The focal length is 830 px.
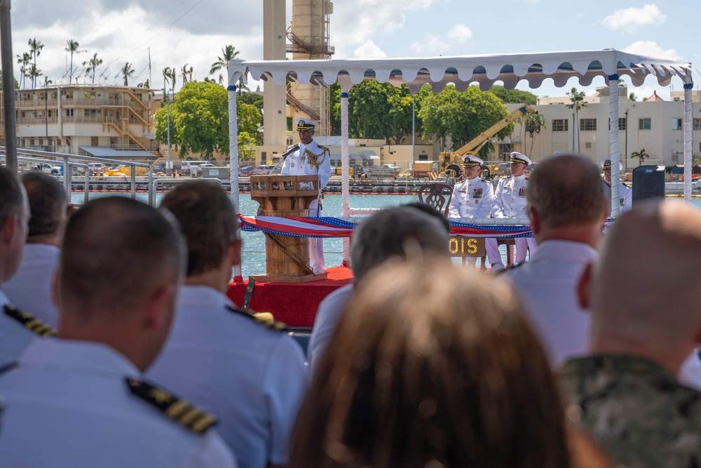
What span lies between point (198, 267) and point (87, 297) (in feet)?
2.45

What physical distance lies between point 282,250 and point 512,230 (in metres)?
2.40

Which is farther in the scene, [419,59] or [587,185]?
[419,59]

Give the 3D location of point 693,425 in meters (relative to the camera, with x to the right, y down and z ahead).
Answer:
(0.55, 0.31, 1.34)

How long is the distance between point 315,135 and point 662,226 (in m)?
73.2

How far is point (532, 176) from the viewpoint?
296 cm

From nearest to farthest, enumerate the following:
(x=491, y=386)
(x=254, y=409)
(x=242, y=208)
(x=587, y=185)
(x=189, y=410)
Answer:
1. (x=491, y=386)
2. (x=189, y=410)
3. (x=254, y=409)
4. (x=587, y=185)
5. (x=242, y=208)

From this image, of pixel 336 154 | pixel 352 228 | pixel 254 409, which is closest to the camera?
pixel 254 409

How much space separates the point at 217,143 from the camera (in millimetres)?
79688

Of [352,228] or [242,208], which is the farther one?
[242,208]

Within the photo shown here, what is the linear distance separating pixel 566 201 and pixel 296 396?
1.19 meters

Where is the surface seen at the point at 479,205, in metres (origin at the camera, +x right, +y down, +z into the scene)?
(1.82, -0.41, 11.73)

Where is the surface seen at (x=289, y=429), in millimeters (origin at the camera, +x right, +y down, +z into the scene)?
(-162, 516, 2193)

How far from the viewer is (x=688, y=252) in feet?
4.69

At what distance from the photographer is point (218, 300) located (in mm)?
2295

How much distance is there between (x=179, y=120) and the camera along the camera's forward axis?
78.8m

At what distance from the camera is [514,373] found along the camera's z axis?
0.98m

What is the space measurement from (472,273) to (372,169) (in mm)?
69562

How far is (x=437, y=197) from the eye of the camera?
12.9 metres

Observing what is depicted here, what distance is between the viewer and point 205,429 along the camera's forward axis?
1.49 metres

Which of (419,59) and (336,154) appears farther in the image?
(336,154)

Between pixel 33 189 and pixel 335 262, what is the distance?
1613cm

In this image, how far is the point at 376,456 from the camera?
1.00 metres
